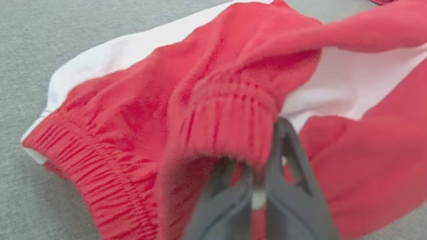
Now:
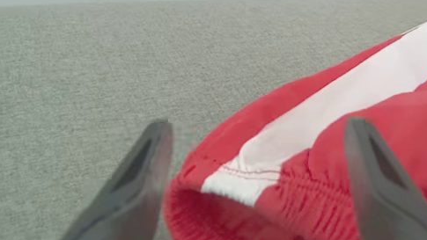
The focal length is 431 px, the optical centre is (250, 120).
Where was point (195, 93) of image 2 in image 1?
[14, 48]
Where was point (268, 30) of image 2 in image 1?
[100, 1]
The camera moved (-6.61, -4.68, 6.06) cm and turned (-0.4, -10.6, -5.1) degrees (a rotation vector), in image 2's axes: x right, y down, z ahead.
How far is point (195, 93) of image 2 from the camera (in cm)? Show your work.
Same point in image 1: (14, 48)
Lens distortion: small
Corrected for the turn = (14, 48) rotated by (0.4, 10.6, 5.1) degrees = (115, 35)
Shift in x = 115 - 195 = -80 px
Pixels from centre = 115 - 250 = -135 px
Depth = (focal length · move right - pixels from centre · move ahead) / shift = (431 · (-6.61) - (-135) · 6.06) / (-80) = (-2848.91 - (-818.1)) / (-80) = -2030.81 / (-80) = 25.4 cm
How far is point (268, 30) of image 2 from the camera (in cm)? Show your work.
Same point in image 1: (100, 1)
Lens distortion: small
Corrected for the turn = (100, 1) rotated by (0.4, 10.6, 5.1) degrees = (195, -6)
Shift in x = 195 - 268 = -73 px
Pixels from centre = 195 - 250 = -55 px
Depth = (focal length · move right - pixels from centre · move ahead) / shift = (431 · (-6.61) - (-55) · 6.06) / (-73) = (-2848.91 - (-333.3)) / (-73) = -2515.61 / (-73) = 34.5 cm
